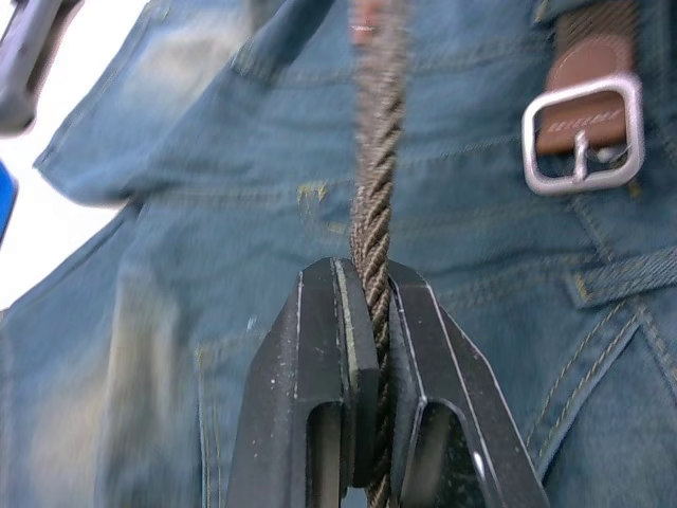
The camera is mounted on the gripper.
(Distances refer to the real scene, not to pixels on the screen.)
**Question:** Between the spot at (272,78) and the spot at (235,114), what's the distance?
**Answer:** 32 millimetres

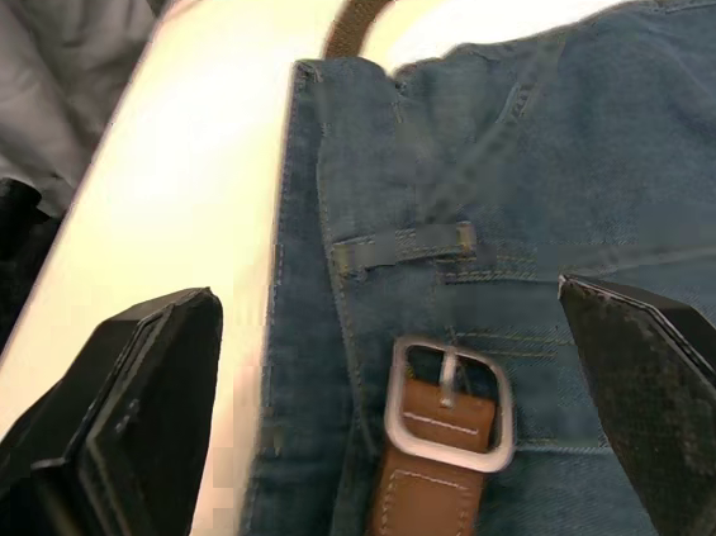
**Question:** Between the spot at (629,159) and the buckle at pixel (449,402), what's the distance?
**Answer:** 119 millimetres

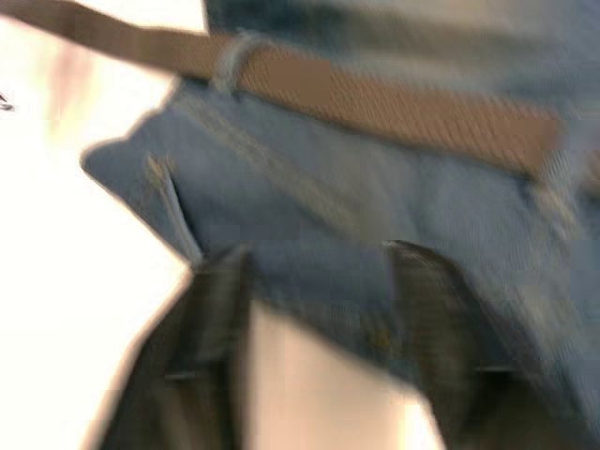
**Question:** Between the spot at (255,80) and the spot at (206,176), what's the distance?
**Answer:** 53 millimetres

